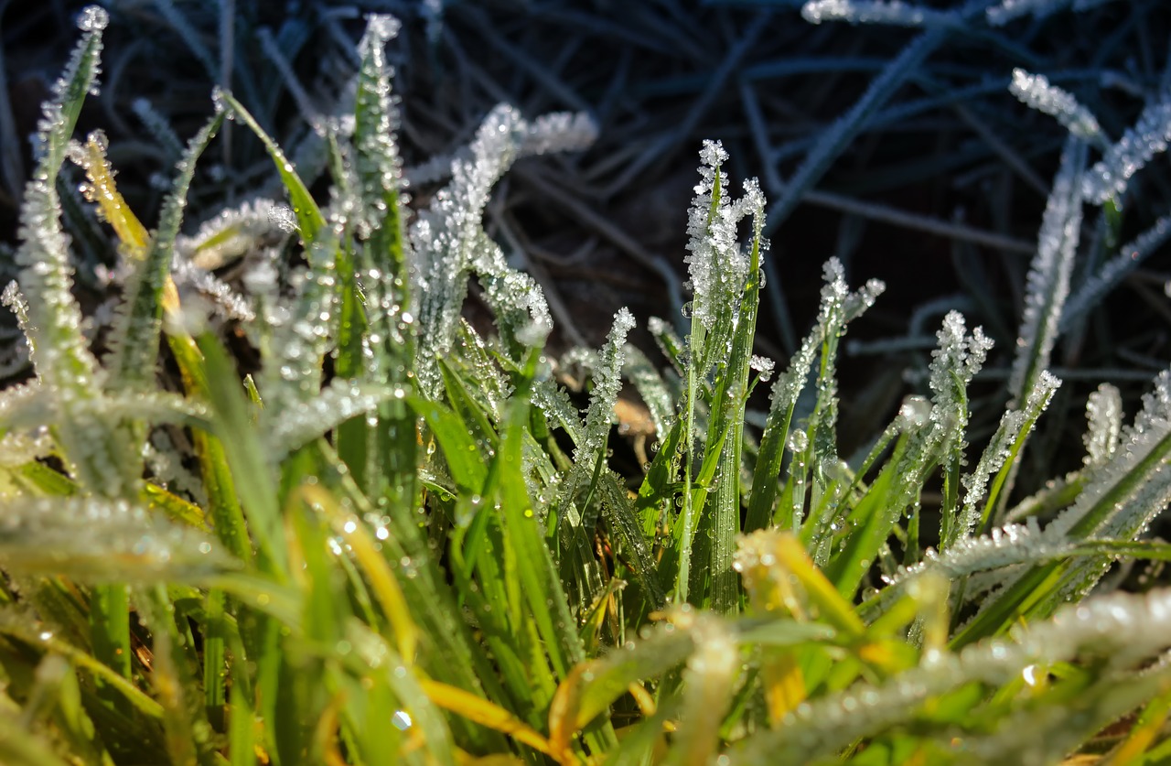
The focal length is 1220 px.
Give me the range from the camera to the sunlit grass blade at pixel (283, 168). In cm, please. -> 12.1 cm from the camera.
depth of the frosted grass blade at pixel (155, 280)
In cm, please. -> The camera is 11.1 cm from the frosted grass blade at pixel (155, 280).
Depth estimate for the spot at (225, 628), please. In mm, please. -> Around 113 mm.
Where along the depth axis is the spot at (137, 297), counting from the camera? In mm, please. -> Approximately 110 mm.
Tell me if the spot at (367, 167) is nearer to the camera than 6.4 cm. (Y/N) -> N
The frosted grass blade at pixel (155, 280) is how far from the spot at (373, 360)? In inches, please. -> They're about 0.8 in apart.
